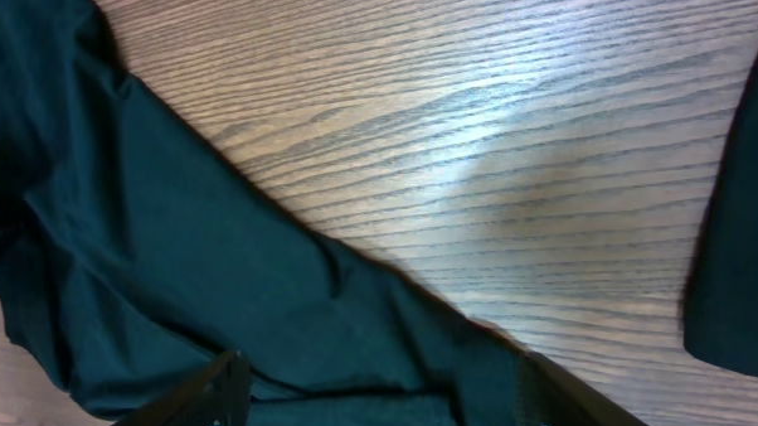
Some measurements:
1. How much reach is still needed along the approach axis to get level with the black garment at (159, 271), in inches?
8.2in.
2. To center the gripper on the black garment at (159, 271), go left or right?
Left.
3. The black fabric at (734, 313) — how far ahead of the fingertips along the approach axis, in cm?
9.0cm.
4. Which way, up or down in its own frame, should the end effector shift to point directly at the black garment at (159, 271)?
Down.
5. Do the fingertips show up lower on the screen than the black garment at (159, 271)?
Yes.
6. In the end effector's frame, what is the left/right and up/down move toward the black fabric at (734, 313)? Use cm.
Right: 17.2cm / down: 5.0cm.
